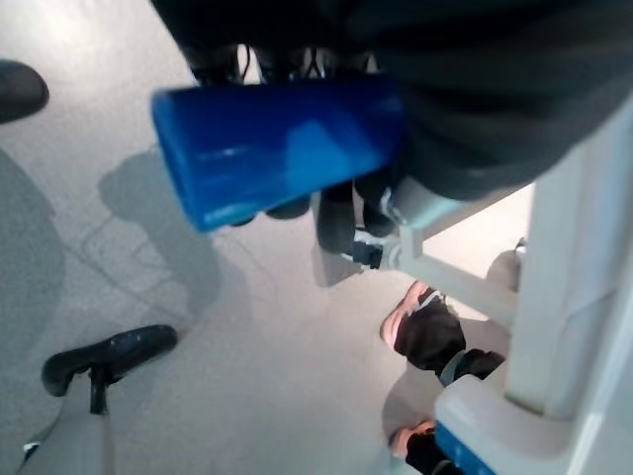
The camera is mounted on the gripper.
Along the camera's viewing axis, pixel [147, 280] is 53.6 cm out.
The estimated depth of pixel [83, 281] from the camera is 49.7 cm.
From the lens, pixel [404, 185] is about 9.3 cm away.
